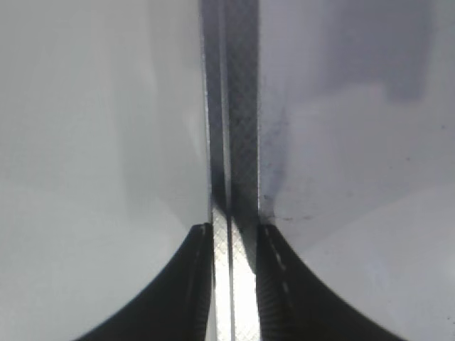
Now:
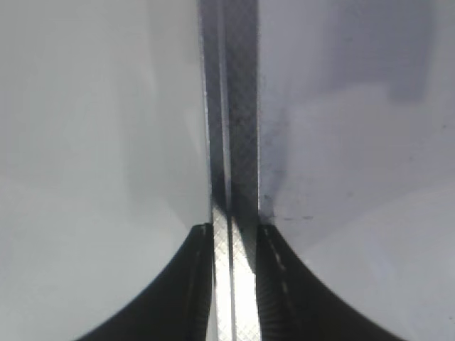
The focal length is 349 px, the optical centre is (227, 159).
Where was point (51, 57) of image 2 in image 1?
[51, 55]
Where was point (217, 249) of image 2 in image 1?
[216, 249]
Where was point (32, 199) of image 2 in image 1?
[30, 199]
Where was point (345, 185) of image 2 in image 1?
[345, 185]
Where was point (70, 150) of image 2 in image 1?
[69, 150]
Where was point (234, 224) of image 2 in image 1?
[233, 224]
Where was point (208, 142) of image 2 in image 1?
[208, 142]
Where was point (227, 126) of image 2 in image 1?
[227, 125]
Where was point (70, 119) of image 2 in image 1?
[70, 118]
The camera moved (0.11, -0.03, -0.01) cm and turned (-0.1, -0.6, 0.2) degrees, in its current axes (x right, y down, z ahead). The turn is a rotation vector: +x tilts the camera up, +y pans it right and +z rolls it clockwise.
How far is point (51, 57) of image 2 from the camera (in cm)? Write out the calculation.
Same point in image 1: (51, 55)
Lens distortion: small
Corrected for the turn = (51, 55) rotated by (0.1, 0.6, -0.2) degrees = (55, 55)
Shift in x = 55 - 51 = 4 px, too small to triangulate
Estimated depth ≈ 10.7 cm
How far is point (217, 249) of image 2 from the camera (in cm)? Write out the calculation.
Same point in image 1: (216, 249)
Lens distortion: small
Corrected for the turn = (216, 249) rotated by (0.1, 0.6, -0.2) degrees = (220, 248)
Shift in x = 220 - 217 = 3 px, too small to triangulate
Estimated depth ≈ 12.2 cm
